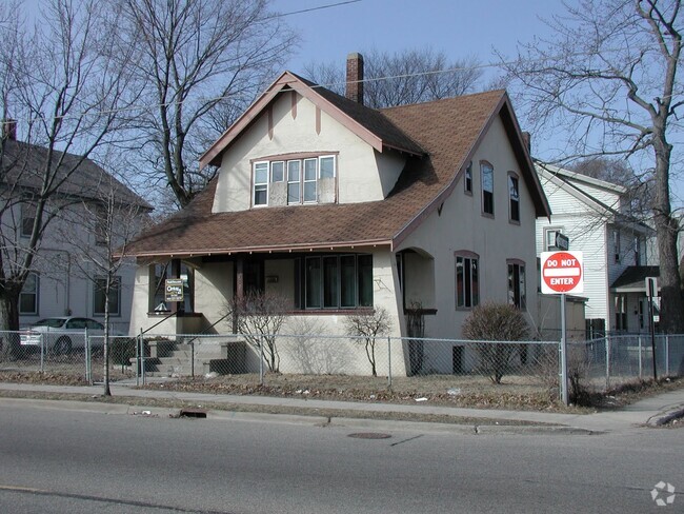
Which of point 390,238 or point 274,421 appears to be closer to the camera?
point 274,421

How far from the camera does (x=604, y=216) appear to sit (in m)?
25.5

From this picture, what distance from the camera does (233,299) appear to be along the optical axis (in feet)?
71.0

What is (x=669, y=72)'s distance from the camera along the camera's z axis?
24.1 m

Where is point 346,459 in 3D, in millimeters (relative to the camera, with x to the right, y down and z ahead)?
(60, 2549, 9594)

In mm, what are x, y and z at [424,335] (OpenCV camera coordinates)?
(2155, 2045, 19891)

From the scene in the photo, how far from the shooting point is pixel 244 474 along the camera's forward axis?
8.57 meters

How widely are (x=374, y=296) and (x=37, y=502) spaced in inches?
494

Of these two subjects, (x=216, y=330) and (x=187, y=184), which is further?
(x=187, y=184)

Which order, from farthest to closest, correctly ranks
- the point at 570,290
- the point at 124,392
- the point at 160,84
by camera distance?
the point at 160,84
the point at 124,392
the point at 570,290

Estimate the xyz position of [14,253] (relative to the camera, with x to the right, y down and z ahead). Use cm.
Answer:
(-1118, -13, 2600)

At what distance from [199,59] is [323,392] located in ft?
57.0

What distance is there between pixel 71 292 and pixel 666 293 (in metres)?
24.3

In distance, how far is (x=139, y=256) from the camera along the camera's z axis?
71.2ft

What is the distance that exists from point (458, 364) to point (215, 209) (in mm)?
8769

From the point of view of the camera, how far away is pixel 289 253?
2136 centimetres

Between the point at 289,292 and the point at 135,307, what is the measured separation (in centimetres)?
467

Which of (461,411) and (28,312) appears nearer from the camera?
(461,411)

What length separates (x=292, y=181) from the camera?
2255 centimetres

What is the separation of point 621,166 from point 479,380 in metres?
22.2

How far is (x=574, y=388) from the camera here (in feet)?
45.6

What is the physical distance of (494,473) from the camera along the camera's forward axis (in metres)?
8.65

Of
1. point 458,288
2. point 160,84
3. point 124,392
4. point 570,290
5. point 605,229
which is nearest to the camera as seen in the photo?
point 570,290
